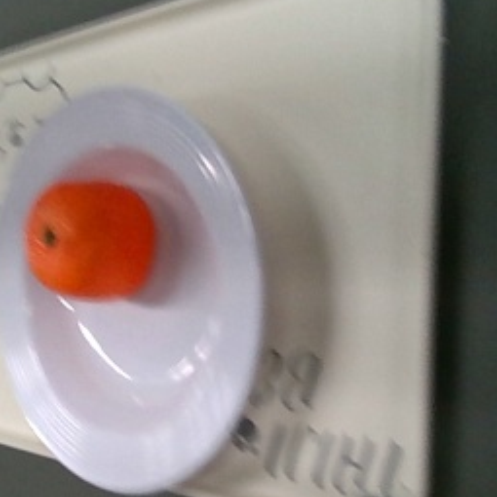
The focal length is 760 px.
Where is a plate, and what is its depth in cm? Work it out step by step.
Pixel: (166, 416)
Edges: (97, 92), (161, 491)
Size in the image = sqrt((161 - 97)^2 + (491 - 92)^2) = 404 px
Physical size: about 23.8 cm
Depth = focal length * physical size / size in the image = 760 * 23.8 / 404 = 44.8 cm
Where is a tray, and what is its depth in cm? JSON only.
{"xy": [359, 182], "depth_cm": 34.4}
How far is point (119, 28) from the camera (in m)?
0.426
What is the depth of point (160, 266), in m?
0.435
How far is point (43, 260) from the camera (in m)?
0.404
